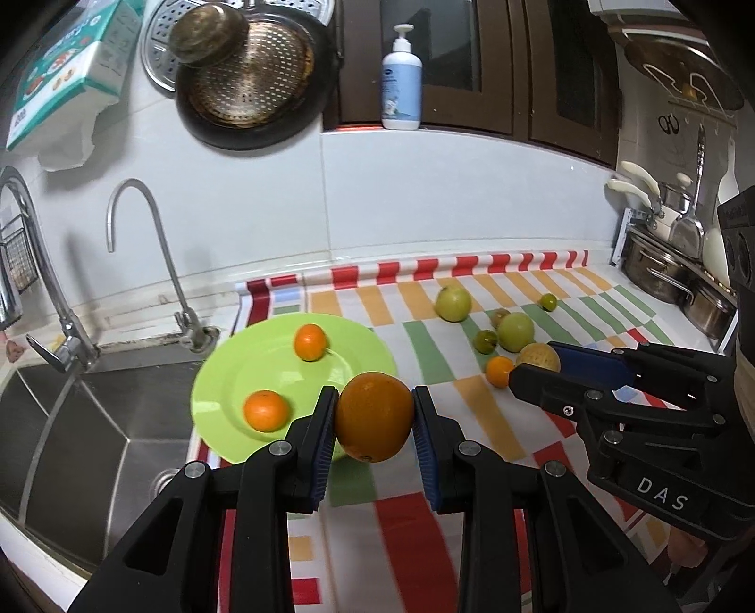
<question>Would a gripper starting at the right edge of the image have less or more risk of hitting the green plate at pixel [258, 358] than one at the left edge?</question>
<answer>less</answer>
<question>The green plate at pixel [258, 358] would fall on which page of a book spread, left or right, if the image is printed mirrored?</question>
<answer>right</answer>
